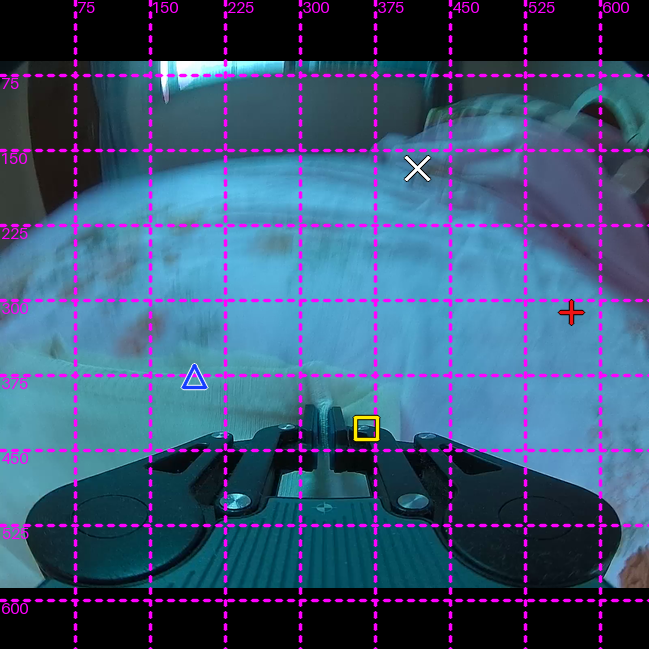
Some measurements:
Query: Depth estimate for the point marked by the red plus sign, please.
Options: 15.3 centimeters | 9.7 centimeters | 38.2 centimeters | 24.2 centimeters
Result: 24.2 centimeters
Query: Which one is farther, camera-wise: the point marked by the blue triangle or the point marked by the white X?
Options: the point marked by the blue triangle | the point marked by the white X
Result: the point marked by the white X
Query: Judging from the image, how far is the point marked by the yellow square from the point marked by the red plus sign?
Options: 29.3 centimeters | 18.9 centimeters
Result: 29.3 centimeters
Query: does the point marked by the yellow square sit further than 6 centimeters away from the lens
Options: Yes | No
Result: Yes
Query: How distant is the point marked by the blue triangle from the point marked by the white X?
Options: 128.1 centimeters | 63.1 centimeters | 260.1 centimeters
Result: 63.1 centimeters
